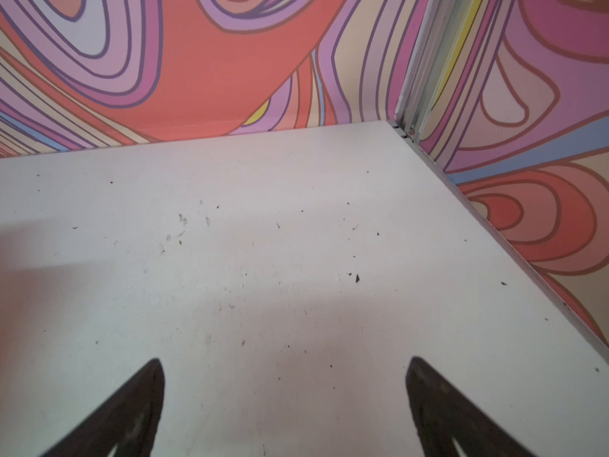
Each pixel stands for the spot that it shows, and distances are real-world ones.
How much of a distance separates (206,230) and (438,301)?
21.8 cm

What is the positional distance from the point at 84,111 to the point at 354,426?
18.71 inches

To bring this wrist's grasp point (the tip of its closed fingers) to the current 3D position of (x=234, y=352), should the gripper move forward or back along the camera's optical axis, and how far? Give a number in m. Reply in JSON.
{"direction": "forward", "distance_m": 0.086}

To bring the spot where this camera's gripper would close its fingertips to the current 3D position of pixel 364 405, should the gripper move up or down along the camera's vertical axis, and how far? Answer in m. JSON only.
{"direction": "down", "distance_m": 0.055}

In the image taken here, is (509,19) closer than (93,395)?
No

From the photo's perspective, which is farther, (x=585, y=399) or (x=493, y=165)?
(x=493, y=165)

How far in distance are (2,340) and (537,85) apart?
0.514 m

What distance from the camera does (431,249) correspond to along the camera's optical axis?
0.254 meters

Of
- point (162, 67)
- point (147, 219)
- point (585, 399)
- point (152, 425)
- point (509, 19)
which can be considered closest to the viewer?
point (152, 425)

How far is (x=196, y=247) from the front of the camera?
0.238 m

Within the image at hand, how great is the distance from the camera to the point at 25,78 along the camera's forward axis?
30.2 centimetres

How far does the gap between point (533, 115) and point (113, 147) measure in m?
0.508

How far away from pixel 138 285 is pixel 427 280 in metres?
0.249

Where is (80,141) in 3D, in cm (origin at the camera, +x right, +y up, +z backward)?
(-34.4, 12.4, -36.2)

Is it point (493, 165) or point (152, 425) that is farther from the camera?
point (493, 165)

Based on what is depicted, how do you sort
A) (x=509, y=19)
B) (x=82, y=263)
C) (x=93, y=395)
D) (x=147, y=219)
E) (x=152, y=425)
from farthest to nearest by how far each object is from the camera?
1. (x=509, y=19)
2. (x=147, y=219)
3. (x=82, y=263)
4. (x=93, y=395)
5. (x=152, y=425)

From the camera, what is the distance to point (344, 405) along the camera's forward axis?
6.50 inches

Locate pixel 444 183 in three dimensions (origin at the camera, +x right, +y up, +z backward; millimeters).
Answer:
(165, 50, -320)

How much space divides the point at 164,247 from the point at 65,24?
29.5 cm

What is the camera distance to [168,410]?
15.4 cm

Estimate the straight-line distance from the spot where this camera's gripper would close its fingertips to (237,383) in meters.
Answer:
0.093

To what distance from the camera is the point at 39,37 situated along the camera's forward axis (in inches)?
11.12

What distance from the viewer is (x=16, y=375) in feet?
0.517

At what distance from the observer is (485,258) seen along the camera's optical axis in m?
0.250

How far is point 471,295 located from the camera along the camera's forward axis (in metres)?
0.224

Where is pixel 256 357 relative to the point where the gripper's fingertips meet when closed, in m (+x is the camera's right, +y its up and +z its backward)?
(-0.025, -0.035, -0.084)

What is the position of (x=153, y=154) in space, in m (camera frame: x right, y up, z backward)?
(-0.207, 0.094, -0.332)
